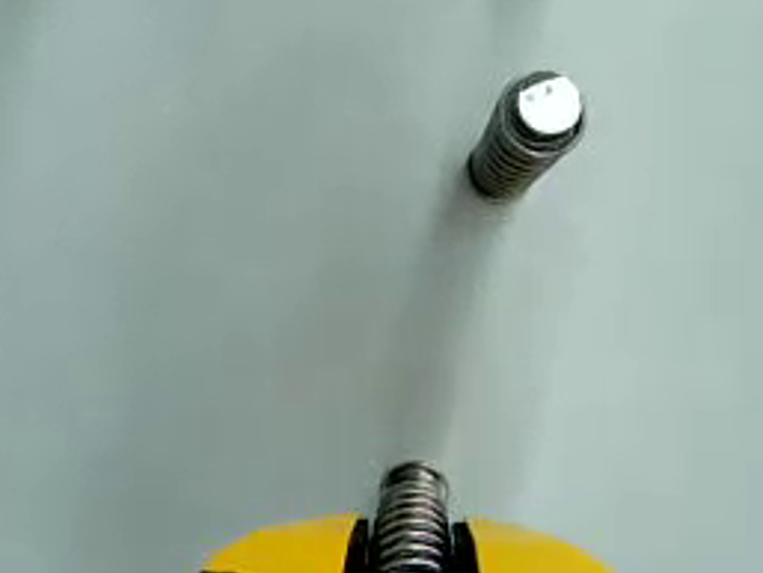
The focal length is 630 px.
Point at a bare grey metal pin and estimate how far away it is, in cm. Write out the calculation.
Pixel: (532, 123)
Edge pixels: (497, 108), (550, 161)
Span in the image = sqrt((550 - 497)^2 + (161 - 108)^2) = 75 px
Physical span ≈ 1.3 cm
Depth = focal length * physical span / span in the image = 630 * 1.3 / 75 = 10.9 cm
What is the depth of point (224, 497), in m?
0.150
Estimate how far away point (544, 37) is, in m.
0.165
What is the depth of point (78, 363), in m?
0.155
